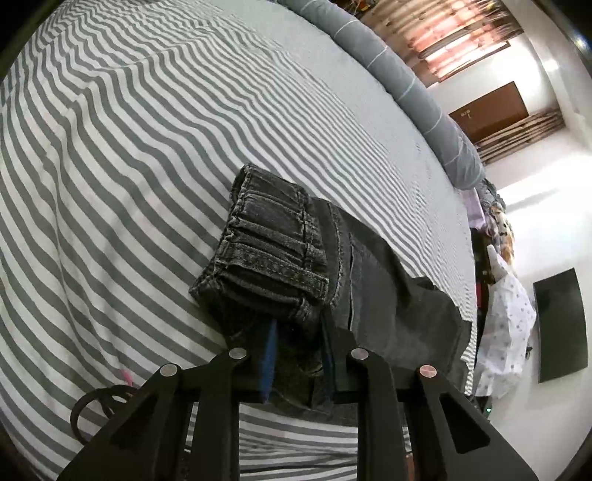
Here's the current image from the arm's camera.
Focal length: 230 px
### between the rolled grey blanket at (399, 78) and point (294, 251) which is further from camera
The rolled grey blanket at (399, 78)

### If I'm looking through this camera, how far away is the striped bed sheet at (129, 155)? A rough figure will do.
12 centimetres

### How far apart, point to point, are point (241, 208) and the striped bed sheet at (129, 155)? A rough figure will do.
11 centimetres

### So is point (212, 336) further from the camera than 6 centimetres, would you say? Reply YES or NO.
YES

